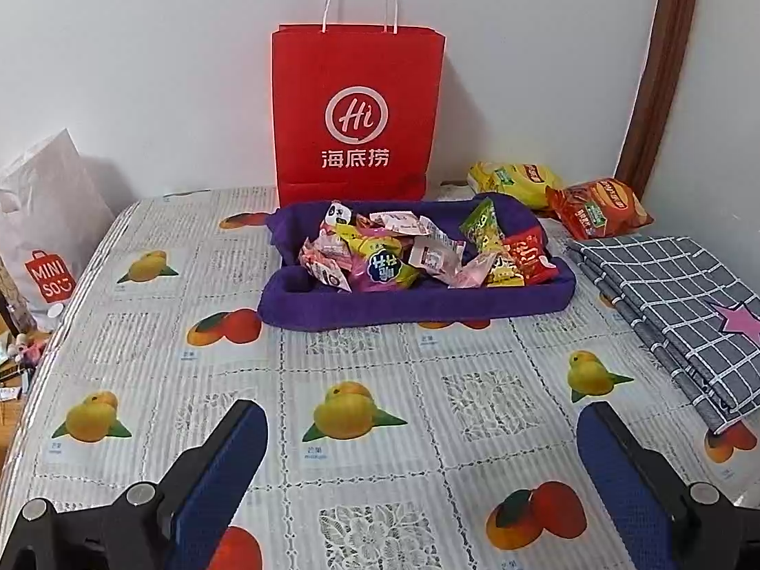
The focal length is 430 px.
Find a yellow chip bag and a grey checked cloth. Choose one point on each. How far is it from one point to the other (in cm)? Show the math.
Yellow chip bag: at (519, 179), depth ≈ 68.5 cm
Grey checked cloth: at (725, 347), depth ≈ 41.0 cm
Offset in the image plane ≈ 32.3 cm
Depth offset = 68.5 - 41.0 = 27.5 cm
Straight-line distance = √(offset in the image plane² + depth offset²) = √(32.3² + 27.5²) = 42.4 cm
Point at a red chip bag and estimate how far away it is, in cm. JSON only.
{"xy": [603, 207], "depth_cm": 64.0}
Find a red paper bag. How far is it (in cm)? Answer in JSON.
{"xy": [354, 92], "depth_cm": 51.0}
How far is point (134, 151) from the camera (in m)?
0.565
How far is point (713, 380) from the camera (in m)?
0.369
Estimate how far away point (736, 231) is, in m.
0.598
